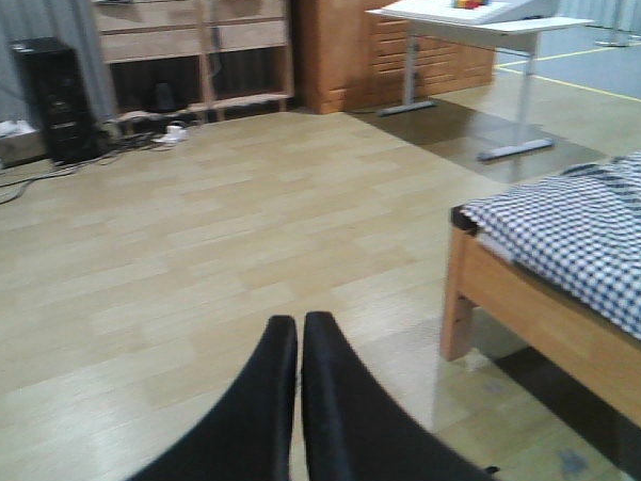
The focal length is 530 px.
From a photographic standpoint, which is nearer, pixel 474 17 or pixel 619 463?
pixel 619 463

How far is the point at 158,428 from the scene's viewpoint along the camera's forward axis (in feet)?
4.13

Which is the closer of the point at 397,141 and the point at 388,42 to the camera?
the point at 397,141

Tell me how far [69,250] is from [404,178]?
152.0 centimetres

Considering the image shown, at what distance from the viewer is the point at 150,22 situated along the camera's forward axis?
2748 millimetres

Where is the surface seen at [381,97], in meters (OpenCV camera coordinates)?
(0.430, -1.008, 3.682)

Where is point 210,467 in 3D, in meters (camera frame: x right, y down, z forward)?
(-0.013, 0.027, 0.064)

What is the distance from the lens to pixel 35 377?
141.2cm

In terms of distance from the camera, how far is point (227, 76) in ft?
11.30

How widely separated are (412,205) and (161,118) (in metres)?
1.80

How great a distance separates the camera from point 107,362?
146.1 centimetres

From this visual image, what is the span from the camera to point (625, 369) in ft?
3.19

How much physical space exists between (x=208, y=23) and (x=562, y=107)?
7.859ft

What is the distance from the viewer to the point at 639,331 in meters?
0.92

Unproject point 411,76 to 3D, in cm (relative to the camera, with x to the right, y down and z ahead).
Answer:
(60.8, -110.1, 350.4)

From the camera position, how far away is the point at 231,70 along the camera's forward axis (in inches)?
135.45

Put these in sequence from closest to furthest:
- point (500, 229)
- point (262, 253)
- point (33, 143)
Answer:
point (500, 229), point (262, 253), point (33, 143)

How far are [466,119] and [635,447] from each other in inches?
98.47

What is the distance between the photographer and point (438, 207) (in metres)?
2.27

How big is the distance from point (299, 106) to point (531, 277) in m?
2.88

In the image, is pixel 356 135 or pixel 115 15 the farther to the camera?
pixel 356 135

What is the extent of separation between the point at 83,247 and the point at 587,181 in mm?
1730

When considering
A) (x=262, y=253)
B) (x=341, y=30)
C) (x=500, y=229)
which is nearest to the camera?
(x=500, y=229)
